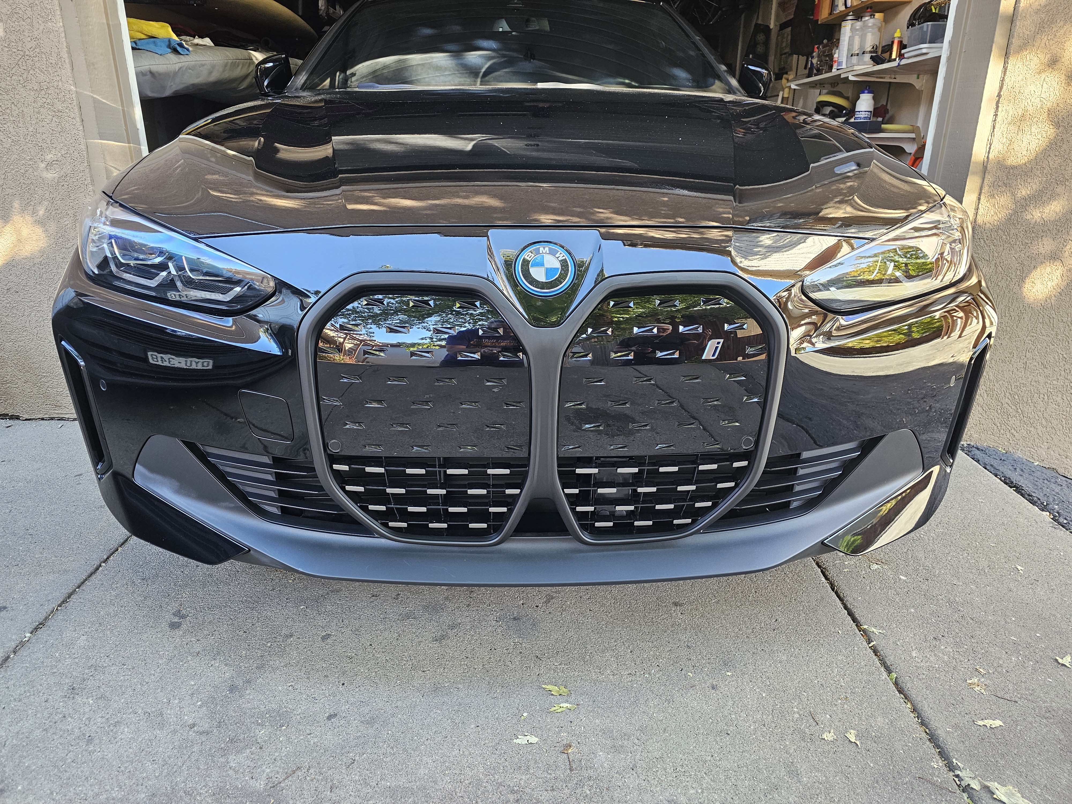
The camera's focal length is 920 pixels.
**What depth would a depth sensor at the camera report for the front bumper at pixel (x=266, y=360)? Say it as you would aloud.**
Five feet.

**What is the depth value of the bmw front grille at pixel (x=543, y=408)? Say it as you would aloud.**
Five feet.

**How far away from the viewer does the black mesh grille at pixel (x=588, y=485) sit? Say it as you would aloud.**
Five feet.

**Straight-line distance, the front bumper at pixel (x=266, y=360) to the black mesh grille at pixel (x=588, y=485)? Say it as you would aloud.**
Two feet.

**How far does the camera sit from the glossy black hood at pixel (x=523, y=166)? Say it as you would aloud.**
Six feet.

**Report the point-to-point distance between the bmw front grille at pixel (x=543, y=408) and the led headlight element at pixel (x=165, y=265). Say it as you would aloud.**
Two feet.

